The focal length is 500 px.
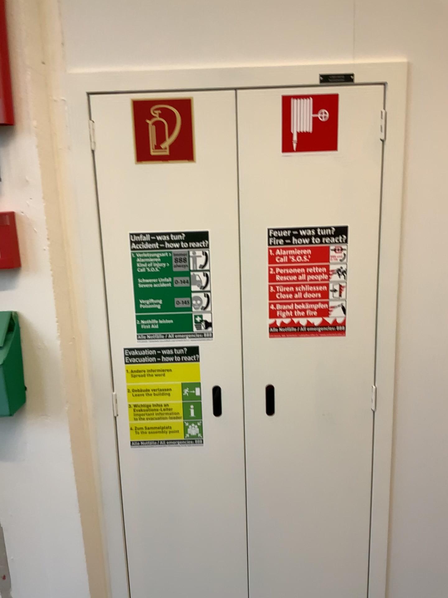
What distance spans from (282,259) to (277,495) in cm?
66

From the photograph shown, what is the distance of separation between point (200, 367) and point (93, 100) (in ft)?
2.33

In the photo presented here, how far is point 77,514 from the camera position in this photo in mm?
1366

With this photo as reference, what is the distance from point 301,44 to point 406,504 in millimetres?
1250

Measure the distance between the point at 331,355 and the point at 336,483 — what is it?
0.37 metres

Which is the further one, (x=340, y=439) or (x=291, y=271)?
(x=340, y=439)

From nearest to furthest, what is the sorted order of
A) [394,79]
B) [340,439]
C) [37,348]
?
[394,79]
[37,348]
[340,439]

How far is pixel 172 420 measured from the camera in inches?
53.1

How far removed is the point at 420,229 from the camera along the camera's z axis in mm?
1221

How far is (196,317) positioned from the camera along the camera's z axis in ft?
4.23

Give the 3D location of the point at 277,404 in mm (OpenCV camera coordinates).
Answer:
(146, 298, 1333)

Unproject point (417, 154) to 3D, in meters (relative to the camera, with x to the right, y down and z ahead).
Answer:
(0.47, -0.33, 1.20)

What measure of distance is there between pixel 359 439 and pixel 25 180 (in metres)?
1.08

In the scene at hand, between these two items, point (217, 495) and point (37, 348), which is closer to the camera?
point (37, 348)

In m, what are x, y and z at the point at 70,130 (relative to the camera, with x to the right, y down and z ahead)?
(-0.37, -0.39, 1.20)

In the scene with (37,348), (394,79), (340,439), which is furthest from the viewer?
(340,439)

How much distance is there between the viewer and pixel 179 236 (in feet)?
4.10

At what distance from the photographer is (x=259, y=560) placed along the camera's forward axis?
143cm

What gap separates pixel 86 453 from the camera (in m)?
1.36

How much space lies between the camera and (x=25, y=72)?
1135 millimetres

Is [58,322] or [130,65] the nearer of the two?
[130,65]

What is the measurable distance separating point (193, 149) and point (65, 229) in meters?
0.37

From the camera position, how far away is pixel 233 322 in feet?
4.24
